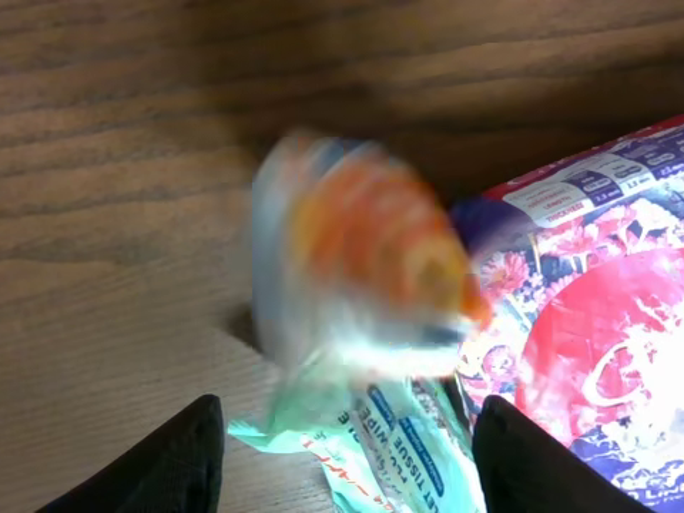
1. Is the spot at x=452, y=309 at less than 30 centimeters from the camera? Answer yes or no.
yes
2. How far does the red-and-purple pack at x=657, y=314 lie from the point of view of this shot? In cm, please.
12.4 centimeters
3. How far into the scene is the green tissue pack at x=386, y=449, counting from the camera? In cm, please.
14.0 centimeters
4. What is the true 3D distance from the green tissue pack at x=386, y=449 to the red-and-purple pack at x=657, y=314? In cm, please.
8.6 centimeters
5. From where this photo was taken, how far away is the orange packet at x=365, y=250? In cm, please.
14.6 centimeters
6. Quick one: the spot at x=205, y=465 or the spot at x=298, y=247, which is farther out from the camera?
the spot at x=298, y=247
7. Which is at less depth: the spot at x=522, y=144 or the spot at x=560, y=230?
the spot at x=560, y=230
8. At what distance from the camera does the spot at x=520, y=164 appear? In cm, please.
17.2 centimeters
